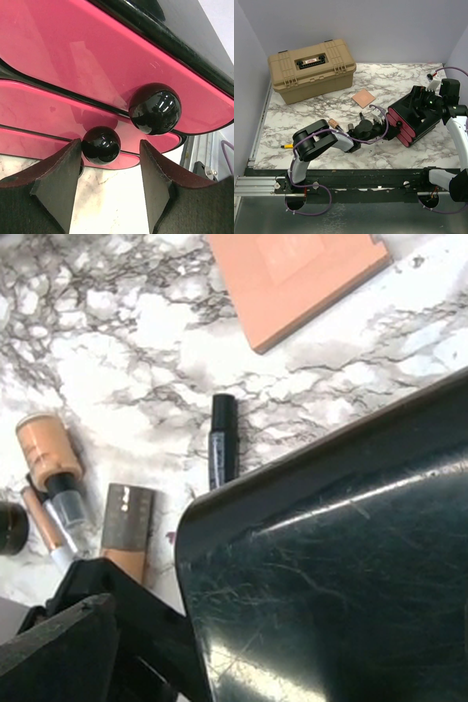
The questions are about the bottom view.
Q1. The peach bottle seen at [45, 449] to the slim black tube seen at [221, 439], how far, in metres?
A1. About 0.157 m.

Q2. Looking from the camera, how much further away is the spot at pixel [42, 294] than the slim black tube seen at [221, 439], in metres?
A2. It's 0.160 m deeper.

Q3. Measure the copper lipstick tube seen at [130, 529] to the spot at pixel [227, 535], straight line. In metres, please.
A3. ~0.269 m

